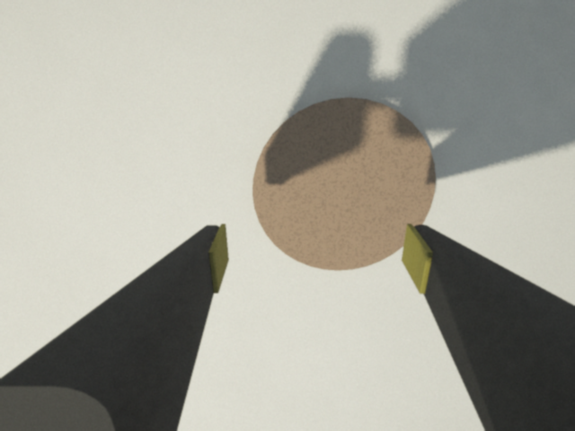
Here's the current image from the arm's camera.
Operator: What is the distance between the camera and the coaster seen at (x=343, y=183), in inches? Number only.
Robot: 7.2
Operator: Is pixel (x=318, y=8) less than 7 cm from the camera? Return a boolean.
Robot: false
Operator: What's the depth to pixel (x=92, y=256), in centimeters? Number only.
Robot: 20.9
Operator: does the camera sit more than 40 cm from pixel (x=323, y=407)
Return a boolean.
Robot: false
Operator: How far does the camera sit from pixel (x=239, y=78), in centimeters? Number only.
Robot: 16.6
